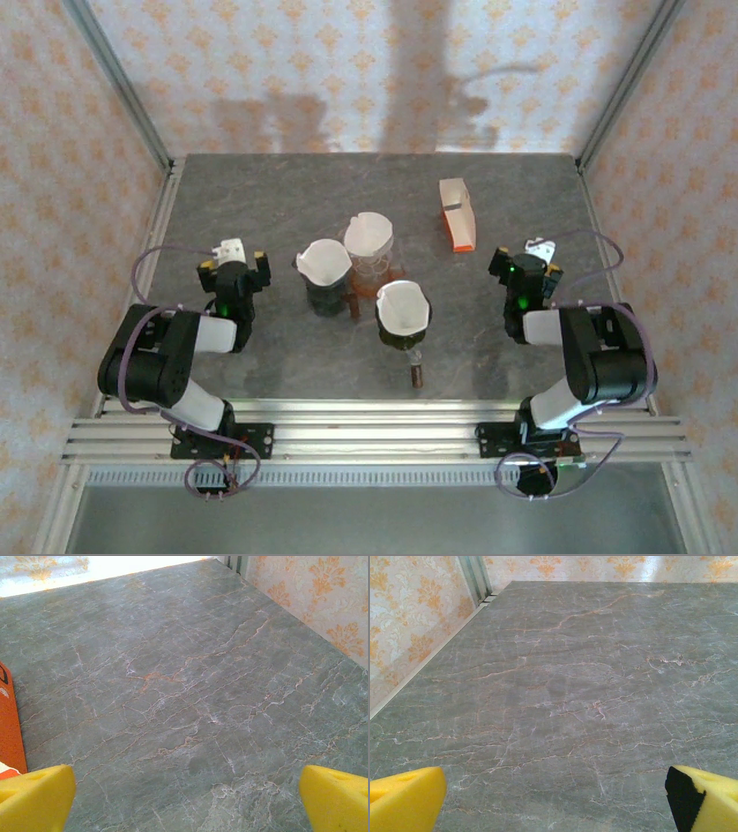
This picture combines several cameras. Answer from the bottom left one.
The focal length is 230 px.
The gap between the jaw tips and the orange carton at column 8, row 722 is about 16.4 centimeters.
